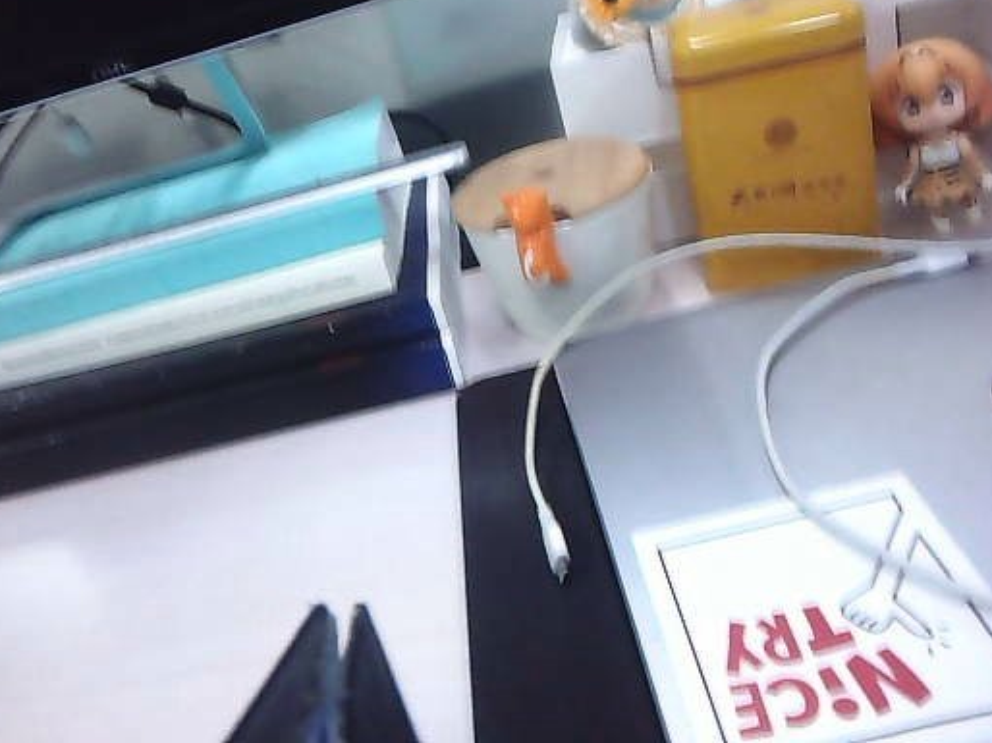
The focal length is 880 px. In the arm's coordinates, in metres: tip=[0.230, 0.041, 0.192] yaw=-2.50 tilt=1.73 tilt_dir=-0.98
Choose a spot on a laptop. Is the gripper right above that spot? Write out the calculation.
Laptop: pixel (844, 454)
Spot straight below the gripper: below the image
Error right in the image ≈ 0.116 m
Error up in the image ≈ 0.194 m
Image right, in the arm's axes = (cos(yaw), sin(yaw)) = (cos(-2.50), sin(-2.50)) = (-0.801, -0.598)
Image up, in the arm's axes = (-sin(yaw), cos(yaw)) = (0.598, -0.801)
Move = error right * image right + error up * image up = 0.116 * (-0.801, -0.598) + 0.194 * (0.598, -0.801) = (0.023, -0.225) m
New position = tip + move = (0.230, 0.041) + (0.023, -0.225) = (0.253, -0.184) m
Distance to move = sqrt(0.023^2 + (-0.225)^2) = 0.226 m
Lined up (within 0.02 m)? 0.226 >= 0.02, so no
